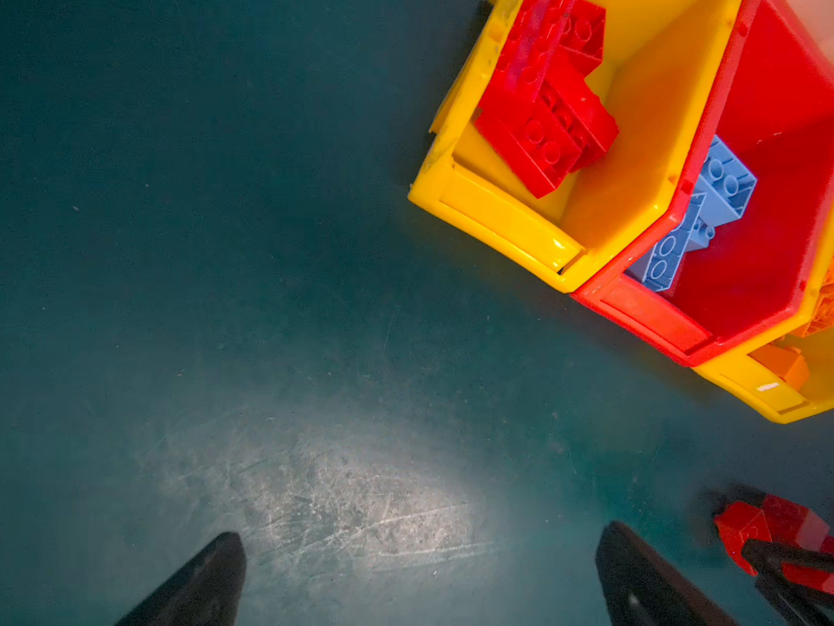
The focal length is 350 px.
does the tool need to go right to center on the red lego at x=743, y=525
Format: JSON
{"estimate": true}
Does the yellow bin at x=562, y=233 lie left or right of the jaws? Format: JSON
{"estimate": "right"}
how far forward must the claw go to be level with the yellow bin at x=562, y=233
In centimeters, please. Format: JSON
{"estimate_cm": 14.5}
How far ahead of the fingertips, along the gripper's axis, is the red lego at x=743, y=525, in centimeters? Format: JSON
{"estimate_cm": 13.9}
